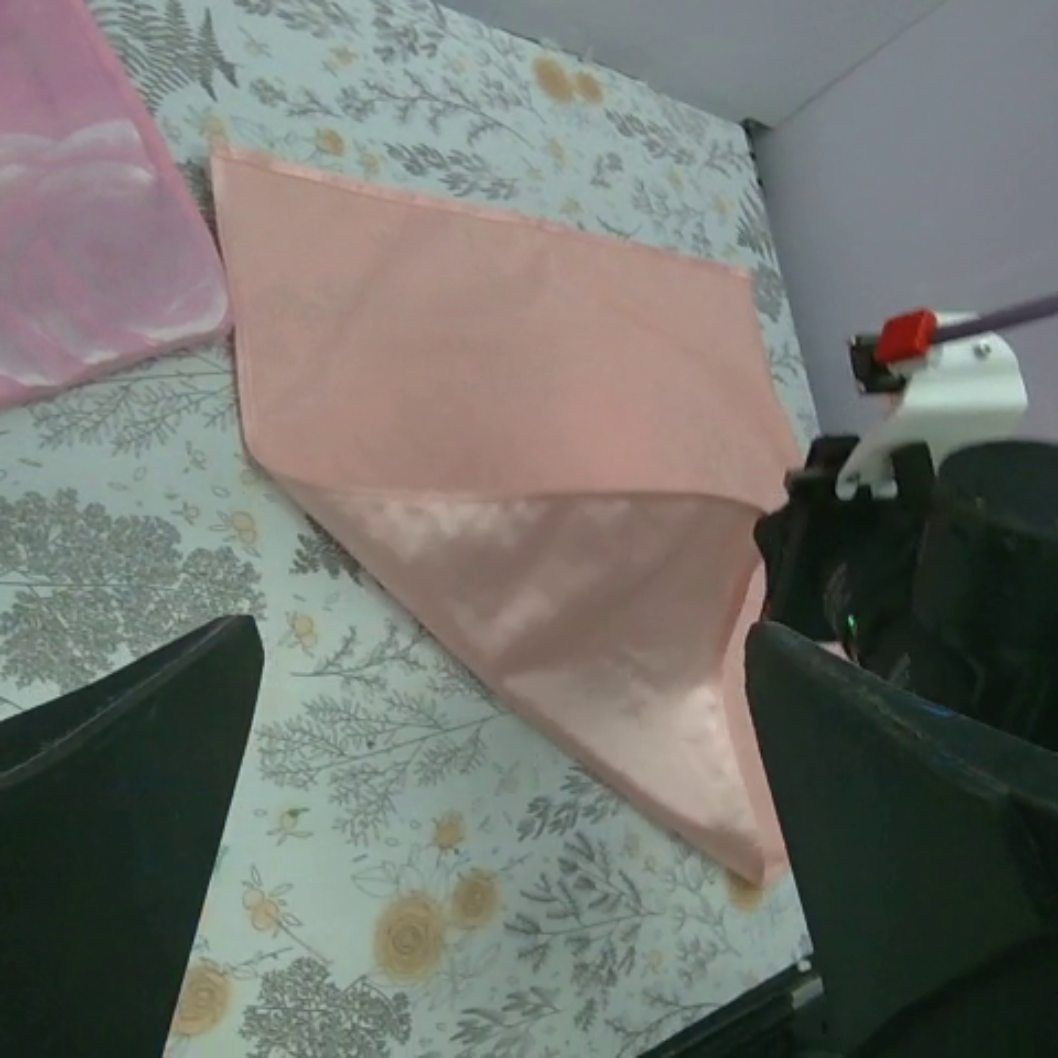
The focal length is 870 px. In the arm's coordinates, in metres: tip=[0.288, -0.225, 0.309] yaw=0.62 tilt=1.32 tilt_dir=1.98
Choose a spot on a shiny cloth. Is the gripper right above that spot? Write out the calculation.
Shiny cloth: pixel (18, 247)
Spot straight below the gripper: (78, 772)
Gap right in the image ~ -0.068 m
Gap up in the image ~ 0.222 m
Image right, in the arm's axes = (cos(yaw), sin(yaw)) = (cos(0.62), sin(0.62)) = (0.814, 0.581)
Image up, in the arm's axes = (-sin(yaw), cos(yaw)) = (-0.581, 0.814)
Move = gap right * image right + gap up * image up = -0.068 * (0.814, 0.581) + 0.222 * (-0.581, 0.814) = (-0.184, 0.141) m
New position = tip + move = (0.288, -0.225) + (-0.184, 0.141) = (0.104, -0.084) m
Length of the move = sqrt((-0.184)**2 + 0.141**2) = 0.232 m
Lined up (within 0.02 m)? 0.232 >= 0.02, so no
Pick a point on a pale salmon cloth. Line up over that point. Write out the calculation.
Pale salmon cloth: pixel (521, 413)
Spot straight below the gripper: (78, 772)
Gap right in the image ~ 0.224 m
Gap up in the image ~ 0.240 m
Image right, in the arm's axes = (cos(yaw), sin(yaw)) = (cos(0.62), sin(0.62)) = (0.814, 0.581)
Image up, in the arm's axes = (-sin(yaw), cos(yaw)) = (-0.581, 0.814)
Move = gap right * image right + gap up * image up = 0.224 * (0.814, 0.581) + 0.240 * (-0.581, 0.814) = (0.043, 0.326) m
New position = tip + move = (0.288, -0.225) + (0.043, 0.326) = (0.331, 0.101) m
Length of the move = sqrt(0.043**2 + 0.326**2) = 0.329 m
Already lined up (within 0.02 m)? 0.329 >= 0.02, so no
